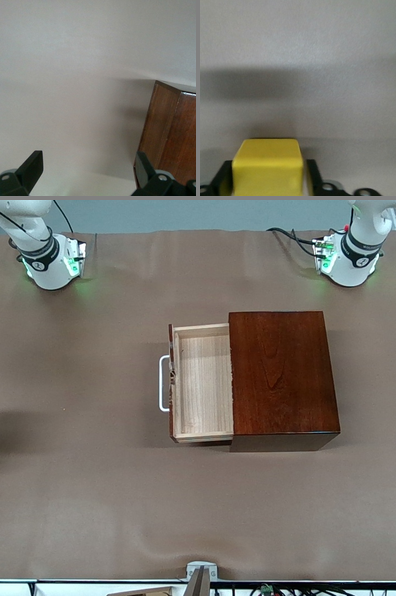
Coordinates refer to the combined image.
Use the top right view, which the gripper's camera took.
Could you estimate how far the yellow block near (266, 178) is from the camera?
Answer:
13.6cm.
